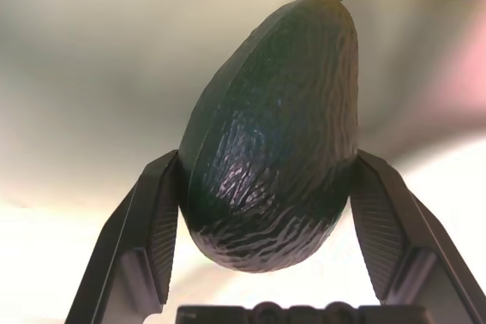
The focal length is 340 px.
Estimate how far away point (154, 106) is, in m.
0.152
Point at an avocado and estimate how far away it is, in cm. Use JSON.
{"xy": [268, 150], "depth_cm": 10.0}
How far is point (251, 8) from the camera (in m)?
0.144
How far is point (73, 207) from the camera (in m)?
0.162
